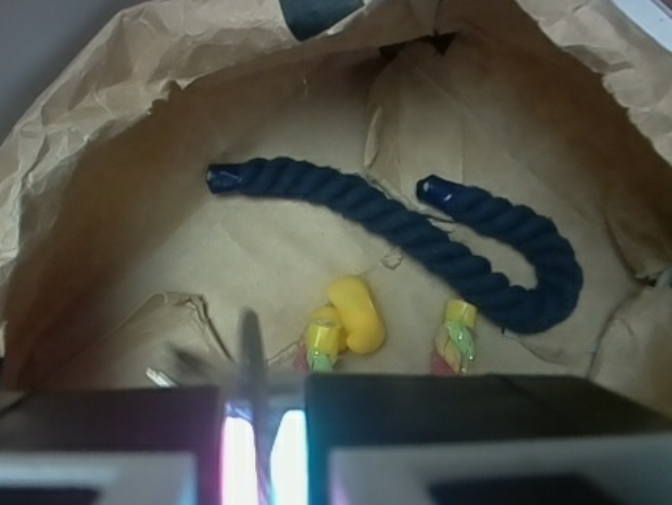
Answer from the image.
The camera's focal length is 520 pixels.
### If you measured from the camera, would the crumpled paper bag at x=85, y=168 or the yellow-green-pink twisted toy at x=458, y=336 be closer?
the crumpled paper bag

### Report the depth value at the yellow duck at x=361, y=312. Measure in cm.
approximately 21.9cm

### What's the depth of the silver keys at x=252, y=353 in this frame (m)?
approximately 0.220m

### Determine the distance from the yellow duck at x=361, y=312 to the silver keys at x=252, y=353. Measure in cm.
approximately 4.9cm

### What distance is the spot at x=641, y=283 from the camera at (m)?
approximately 0.238m

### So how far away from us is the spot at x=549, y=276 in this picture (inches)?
approximately 9.2in

